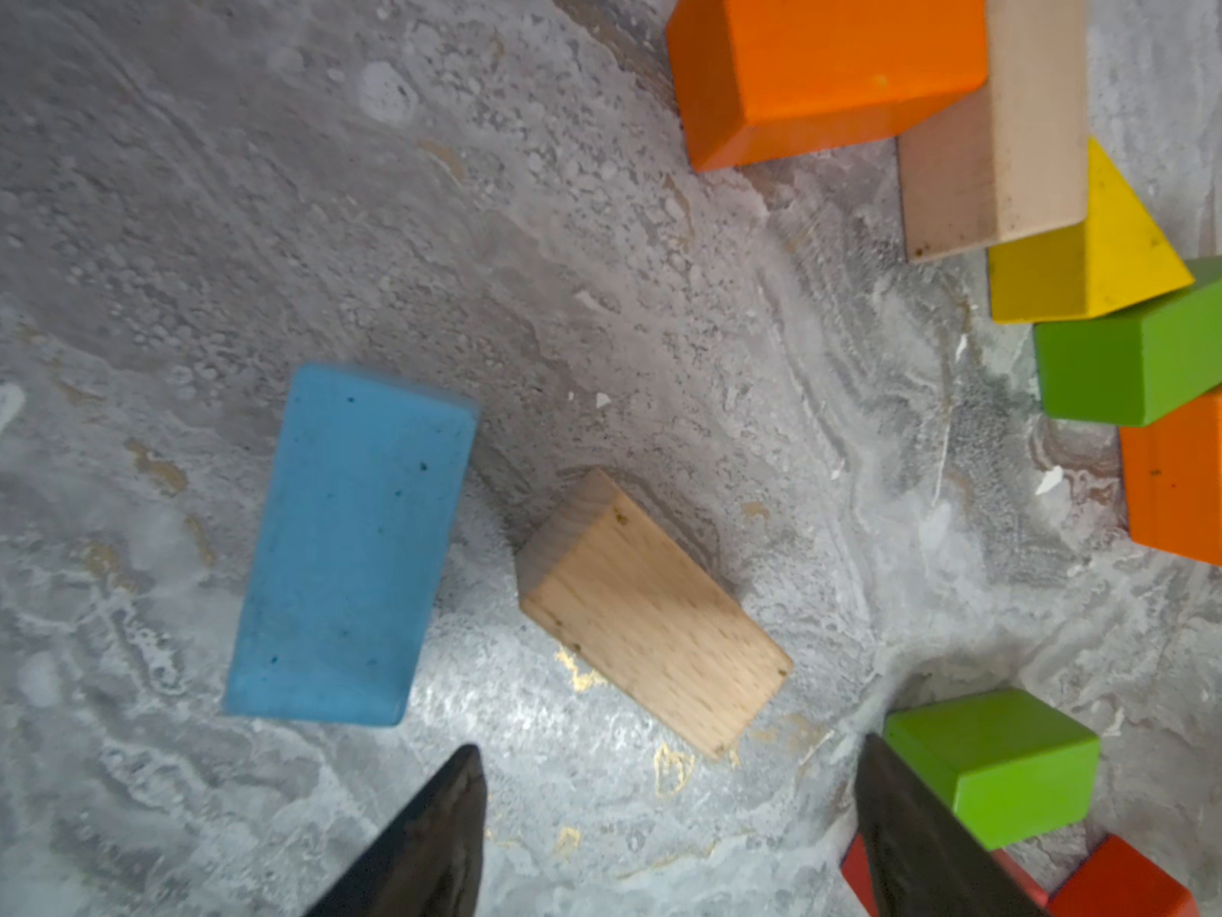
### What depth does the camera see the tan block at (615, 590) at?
4.0 inches

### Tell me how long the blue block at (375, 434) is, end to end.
2.2 inches

